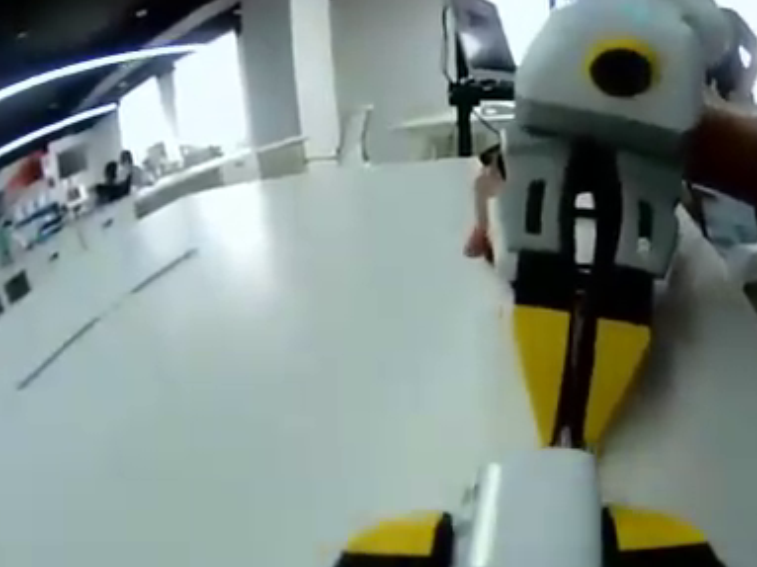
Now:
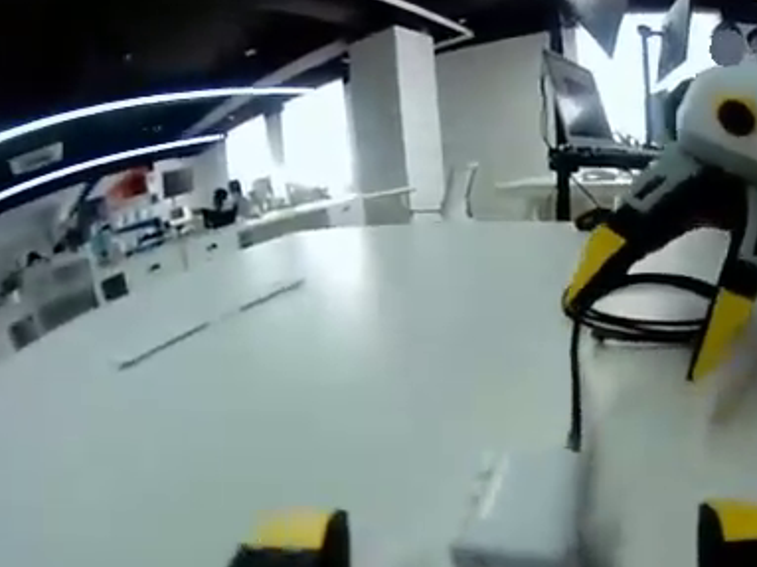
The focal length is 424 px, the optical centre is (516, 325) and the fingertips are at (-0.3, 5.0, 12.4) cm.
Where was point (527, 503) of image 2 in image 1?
[534, 543]
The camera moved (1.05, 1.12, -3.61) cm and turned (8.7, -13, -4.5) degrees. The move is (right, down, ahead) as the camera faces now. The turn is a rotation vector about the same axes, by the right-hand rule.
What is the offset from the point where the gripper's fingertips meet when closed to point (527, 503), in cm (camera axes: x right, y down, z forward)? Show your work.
In image 1: (534, 543)
Lens distortion: significant, but it mostly cancels in the depth
With the camera's turn undone = (534, 543) rotated by (-8.7, 13, 4.5) degrees = (617, 647)
Shift in y = 647 - 503 = 144 px
Pixels from centre = 647 - 325 = 322 px
Depth = (focal length * move down - pixels from centre * move ahead) / shift = (424 * 1.12 - 322 * (-3.61)) / 144 = (474.88 - (-1162.42)) / 144 = 1637.3 / 144 = 11.4 cm
Right of the camera: about 0.3 cm
Down from the camera: about 5.1 cm
From the fingertips = (right, down, depth) - fingertips = (0.3, 5.1, 11.4) - (-0.3, 5.0, 12.4) = (0.6, 0.1, -1.0) cm
Between the fingers? yes
